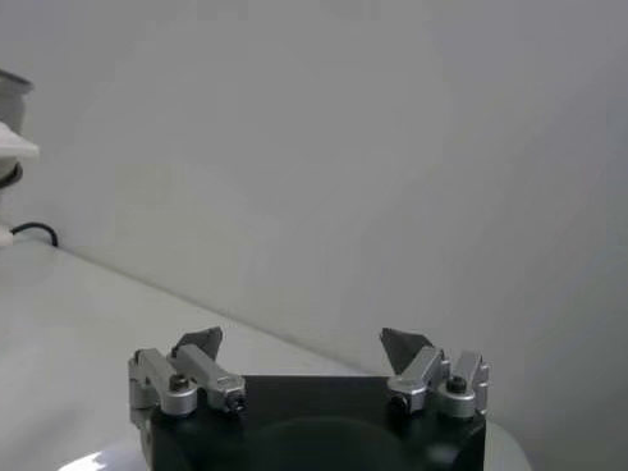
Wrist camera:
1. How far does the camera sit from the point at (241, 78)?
The depth is 0.498 meters.
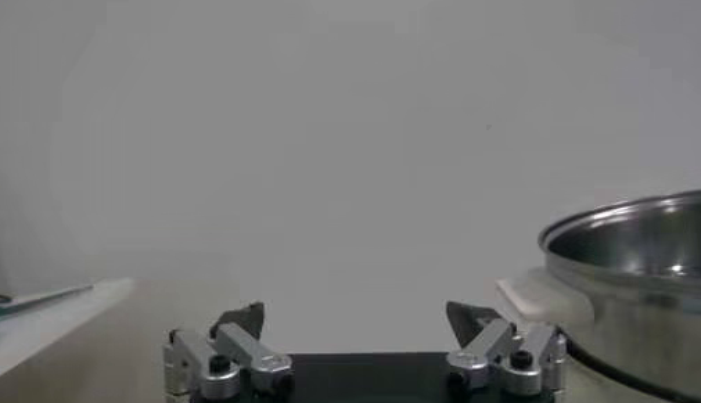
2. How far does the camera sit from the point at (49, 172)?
The depth is 0.688 meters.
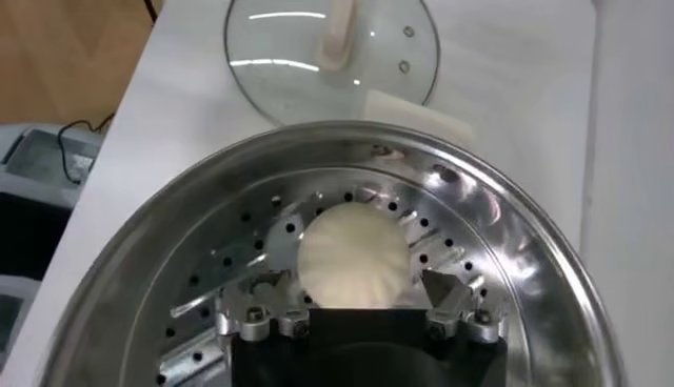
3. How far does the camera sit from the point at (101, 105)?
The depth is 1.158 meters.
